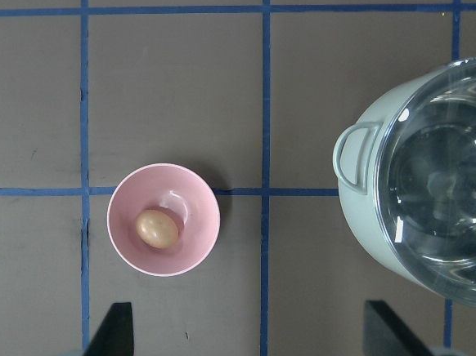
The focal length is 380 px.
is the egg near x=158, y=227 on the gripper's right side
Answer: No
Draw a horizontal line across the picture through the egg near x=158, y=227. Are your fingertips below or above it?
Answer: In the picture, the fingertips are below the egg near x=158, y=227.
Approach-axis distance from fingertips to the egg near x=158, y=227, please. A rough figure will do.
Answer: 12 in or so.
